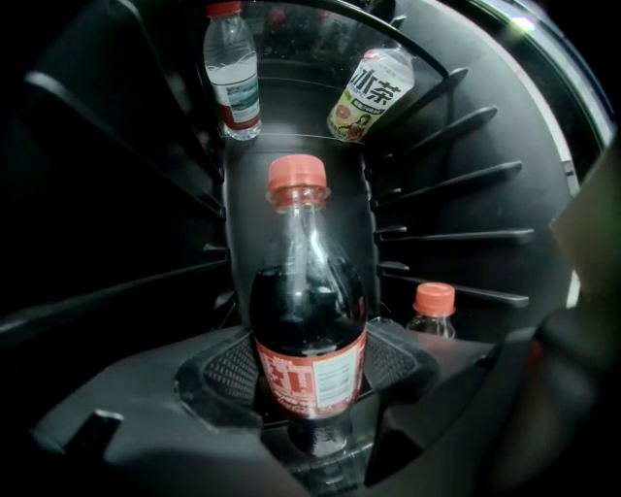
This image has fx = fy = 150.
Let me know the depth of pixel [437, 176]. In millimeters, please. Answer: 146 mm
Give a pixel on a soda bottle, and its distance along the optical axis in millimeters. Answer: [309, 319], 57 mm
